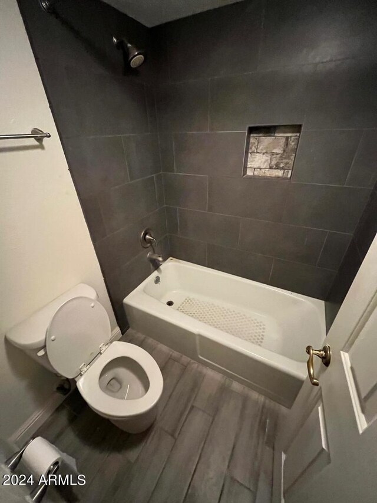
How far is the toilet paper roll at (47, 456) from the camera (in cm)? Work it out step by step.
Opposite edges: (29, 442), (76, 473)
Real span: about 18.8 cm
Apparent span = sqrt((76 - 29)^2 + (473 - 442)^2) = 56 px
Focal length: about 200 px
Depth = focal length * real span / apparent span = 200 * 18.8 / 56 = 67.1 cm
